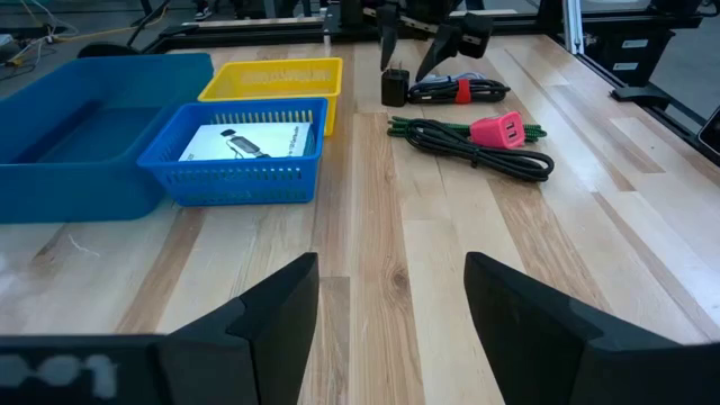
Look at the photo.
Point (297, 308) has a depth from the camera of 8 centimeters.
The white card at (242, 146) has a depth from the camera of 35 centimeters.
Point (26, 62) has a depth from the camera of 337 centimeters.
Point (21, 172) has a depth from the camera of 28 centimeters.
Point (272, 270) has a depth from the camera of 28 centimeters.
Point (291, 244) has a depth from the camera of 30 centimeters.
